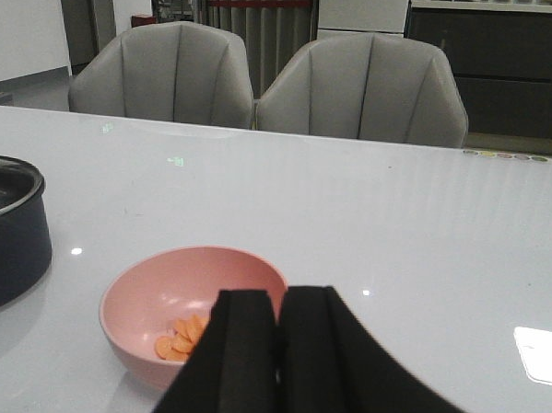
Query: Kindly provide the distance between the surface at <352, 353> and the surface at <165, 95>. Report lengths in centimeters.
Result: 122.8 cm
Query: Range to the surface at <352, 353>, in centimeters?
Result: 8.7 cm
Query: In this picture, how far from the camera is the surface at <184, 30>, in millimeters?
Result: 1208 mm
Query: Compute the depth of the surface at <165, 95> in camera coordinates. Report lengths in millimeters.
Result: 1226 mm
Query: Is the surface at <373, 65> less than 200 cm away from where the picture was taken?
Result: Yes
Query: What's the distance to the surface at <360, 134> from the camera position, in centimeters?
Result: 115.1 cm
